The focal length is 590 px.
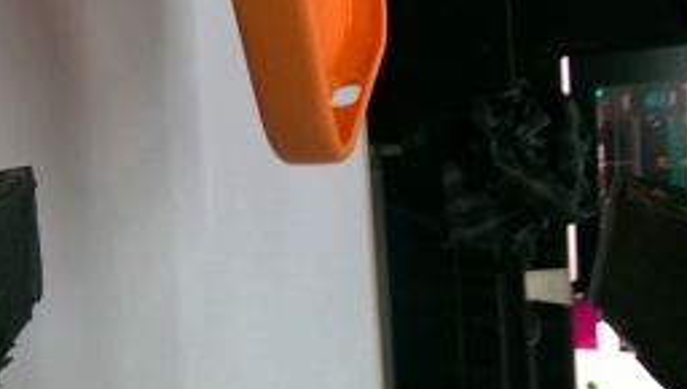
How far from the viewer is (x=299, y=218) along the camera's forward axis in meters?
0.312

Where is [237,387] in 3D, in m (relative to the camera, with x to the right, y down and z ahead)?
(-0.043, 0.078, 0.238)

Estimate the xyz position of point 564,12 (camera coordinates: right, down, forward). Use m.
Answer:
(0.456, -0.384, 1.265)

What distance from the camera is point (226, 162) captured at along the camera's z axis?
23.3 cm

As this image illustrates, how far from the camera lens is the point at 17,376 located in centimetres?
12.8

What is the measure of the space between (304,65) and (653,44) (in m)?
1.337

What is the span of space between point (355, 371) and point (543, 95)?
858 millimetres

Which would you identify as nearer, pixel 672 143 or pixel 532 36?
pixel 532 36

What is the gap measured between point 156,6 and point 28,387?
0.122 m

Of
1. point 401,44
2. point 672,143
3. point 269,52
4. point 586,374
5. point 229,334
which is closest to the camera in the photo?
point 269,52

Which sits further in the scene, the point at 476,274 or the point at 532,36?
the point at 476,274

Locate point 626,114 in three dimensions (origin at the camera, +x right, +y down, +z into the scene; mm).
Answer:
(690, -204, 1541)

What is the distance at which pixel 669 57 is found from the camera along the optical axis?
1.501 m

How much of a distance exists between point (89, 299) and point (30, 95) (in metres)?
0.057

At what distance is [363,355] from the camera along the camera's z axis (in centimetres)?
42.9

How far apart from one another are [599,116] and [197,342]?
1527mm

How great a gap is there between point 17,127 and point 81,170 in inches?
0.97

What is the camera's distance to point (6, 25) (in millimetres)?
124

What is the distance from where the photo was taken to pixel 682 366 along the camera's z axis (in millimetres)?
83

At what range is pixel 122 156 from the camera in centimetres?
16.7

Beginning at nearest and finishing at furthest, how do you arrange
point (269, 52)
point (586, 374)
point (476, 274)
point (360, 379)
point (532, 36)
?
point (269, 52) < point (360, 379) < point (532, 36) < point (476, 274) < point (586, 374)

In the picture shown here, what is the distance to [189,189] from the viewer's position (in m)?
0.203

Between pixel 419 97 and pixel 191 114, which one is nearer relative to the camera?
pixel 191 114
